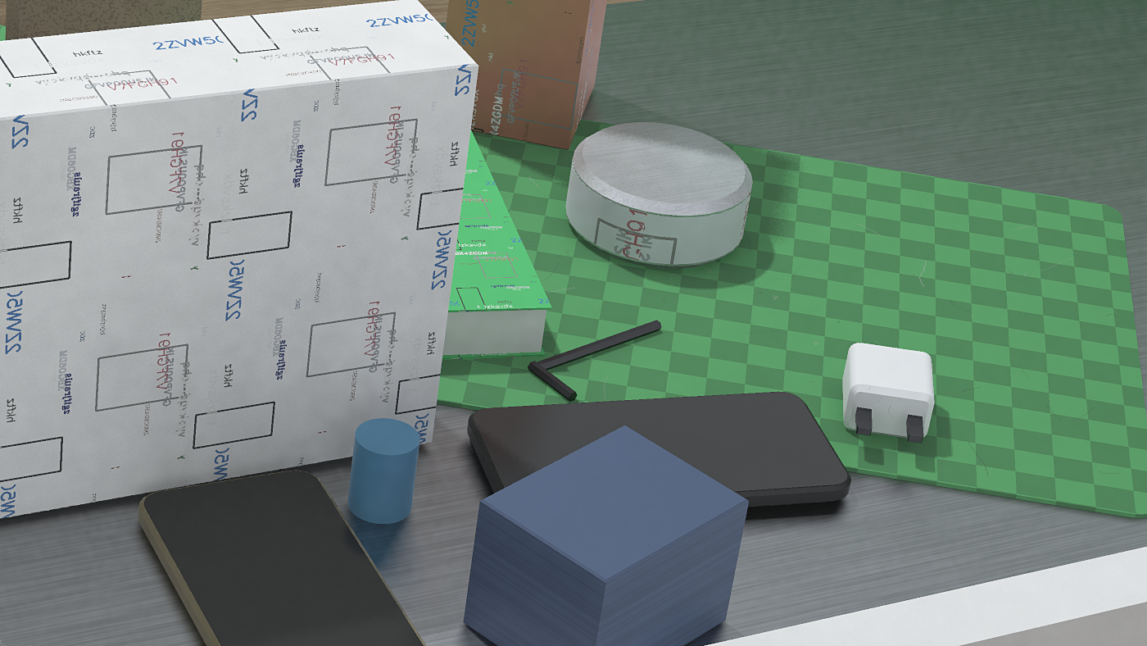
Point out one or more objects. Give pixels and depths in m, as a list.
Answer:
- hex key (582, 352): 1.287 m
- plug (887, 392): 1.255 m

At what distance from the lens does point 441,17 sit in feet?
9.98

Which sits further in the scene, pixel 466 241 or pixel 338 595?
pixel 466 241

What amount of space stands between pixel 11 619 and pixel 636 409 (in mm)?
291

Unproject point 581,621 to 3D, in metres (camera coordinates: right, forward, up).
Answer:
(0.003, 1.075, -0.109)

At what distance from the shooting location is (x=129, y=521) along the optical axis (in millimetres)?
1150

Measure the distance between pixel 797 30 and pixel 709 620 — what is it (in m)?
0.55

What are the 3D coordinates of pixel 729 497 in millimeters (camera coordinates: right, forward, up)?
(59, 1114, -66)

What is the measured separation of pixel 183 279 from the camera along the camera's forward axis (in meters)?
1.12

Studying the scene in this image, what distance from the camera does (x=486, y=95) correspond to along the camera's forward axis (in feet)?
4.73

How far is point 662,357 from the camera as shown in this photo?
4.261ft

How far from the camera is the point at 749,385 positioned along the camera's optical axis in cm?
128.8

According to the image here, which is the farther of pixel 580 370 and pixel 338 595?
pixel 580 370

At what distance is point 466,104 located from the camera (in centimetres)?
113.4

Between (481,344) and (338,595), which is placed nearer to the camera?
(338,595)

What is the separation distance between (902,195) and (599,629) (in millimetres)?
448

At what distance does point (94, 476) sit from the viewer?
114.7 cm

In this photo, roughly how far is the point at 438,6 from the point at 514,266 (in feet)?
5.89
